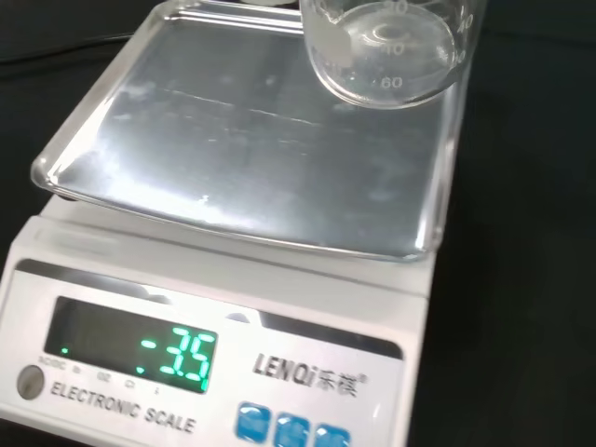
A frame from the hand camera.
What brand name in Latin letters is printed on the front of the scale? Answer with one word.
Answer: LENQi
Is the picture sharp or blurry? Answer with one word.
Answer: Blurry
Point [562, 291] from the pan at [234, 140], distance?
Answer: About 186 mm
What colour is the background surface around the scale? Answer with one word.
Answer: Black
